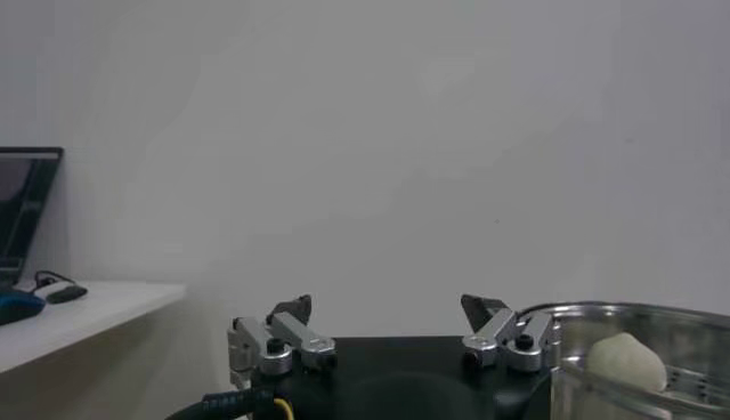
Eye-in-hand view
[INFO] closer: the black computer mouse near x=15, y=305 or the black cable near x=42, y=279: The black computer mouse
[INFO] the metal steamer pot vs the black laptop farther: The black laptop
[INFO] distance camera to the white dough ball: 41.1 centimetres
